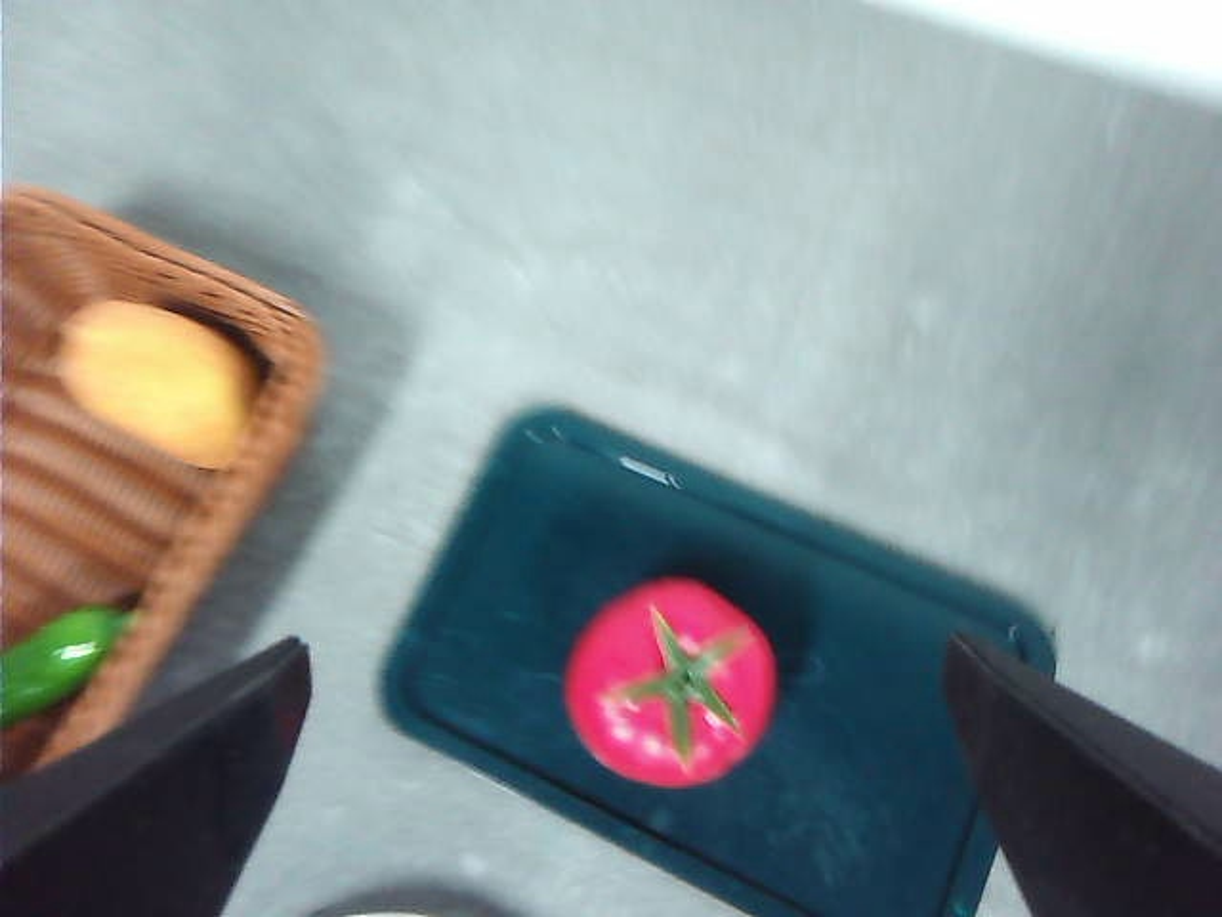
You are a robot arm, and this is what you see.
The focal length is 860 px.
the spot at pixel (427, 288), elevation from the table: 0 inches
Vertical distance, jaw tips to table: 11 inches
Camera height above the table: 16 inches
